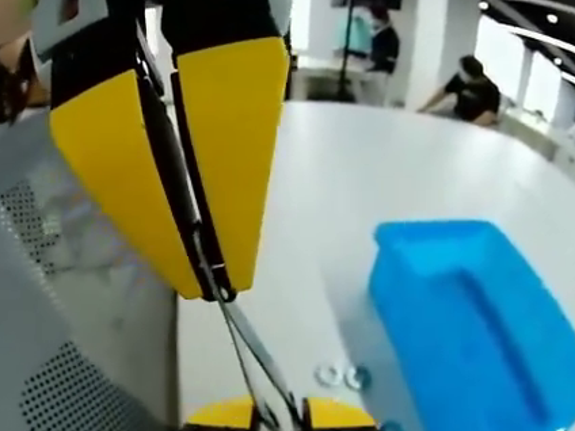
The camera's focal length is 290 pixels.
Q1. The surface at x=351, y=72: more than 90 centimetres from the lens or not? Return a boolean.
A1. true

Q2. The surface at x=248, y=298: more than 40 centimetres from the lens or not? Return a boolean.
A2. false

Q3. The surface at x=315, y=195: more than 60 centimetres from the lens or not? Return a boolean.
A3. false

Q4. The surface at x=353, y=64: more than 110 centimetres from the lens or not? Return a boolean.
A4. true

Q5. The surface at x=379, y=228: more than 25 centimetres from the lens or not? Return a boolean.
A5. false

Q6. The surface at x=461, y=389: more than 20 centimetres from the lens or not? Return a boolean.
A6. false

